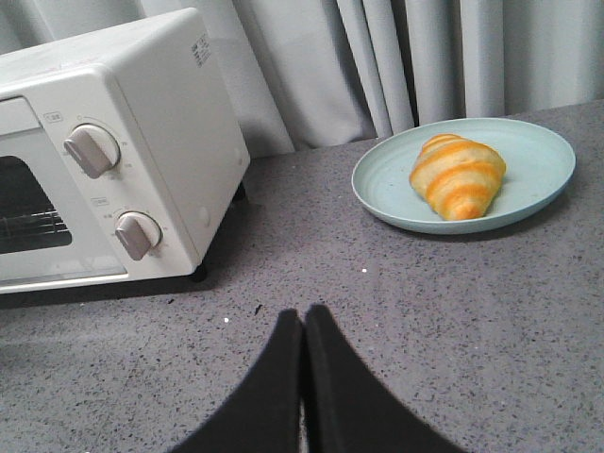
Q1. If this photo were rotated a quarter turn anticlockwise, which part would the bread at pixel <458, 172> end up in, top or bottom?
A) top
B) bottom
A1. A) top

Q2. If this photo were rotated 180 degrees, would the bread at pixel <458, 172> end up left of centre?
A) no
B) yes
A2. B) yes

